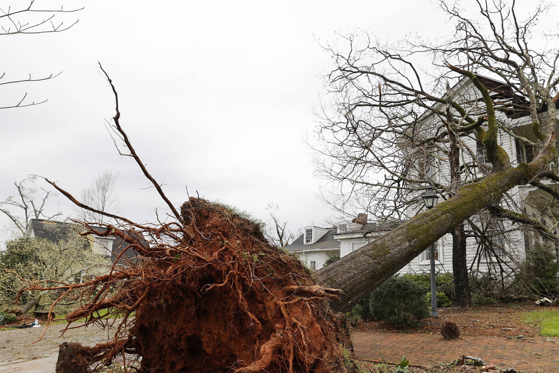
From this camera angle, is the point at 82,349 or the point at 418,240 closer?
the point at 82,349

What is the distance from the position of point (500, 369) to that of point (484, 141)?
5461 mm

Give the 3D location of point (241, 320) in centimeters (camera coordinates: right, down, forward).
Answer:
(-31, 114, 332)

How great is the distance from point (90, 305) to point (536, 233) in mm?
13300

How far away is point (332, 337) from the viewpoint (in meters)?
3.04

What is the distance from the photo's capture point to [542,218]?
43.6 feet

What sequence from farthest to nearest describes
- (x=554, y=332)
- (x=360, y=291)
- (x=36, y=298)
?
(x=36, y=298) → (x=554, y=332) → (x=360, y=291)

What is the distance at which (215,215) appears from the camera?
361 cm

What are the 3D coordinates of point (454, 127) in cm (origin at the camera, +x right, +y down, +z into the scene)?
(471, -158, 1008)

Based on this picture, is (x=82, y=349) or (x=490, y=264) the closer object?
(x=82, y=349)

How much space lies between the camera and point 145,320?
3.75 meters

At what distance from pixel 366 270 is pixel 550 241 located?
31.1 feet

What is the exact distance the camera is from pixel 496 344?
7120 millimetres

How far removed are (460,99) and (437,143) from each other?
3.14 m

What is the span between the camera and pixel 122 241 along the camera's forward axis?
3458 millimetres

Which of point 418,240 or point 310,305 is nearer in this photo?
point 310,305

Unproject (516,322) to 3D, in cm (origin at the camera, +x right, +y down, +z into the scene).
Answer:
(625, 358, 945)

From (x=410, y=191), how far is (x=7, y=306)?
1186 cm

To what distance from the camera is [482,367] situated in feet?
17.4

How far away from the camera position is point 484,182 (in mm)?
7697

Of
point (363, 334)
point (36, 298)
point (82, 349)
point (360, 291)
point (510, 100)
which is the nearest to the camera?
point (82, 349)

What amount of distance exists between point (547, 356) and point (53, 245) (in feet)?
66.3

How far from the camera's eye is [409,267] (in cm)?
1959
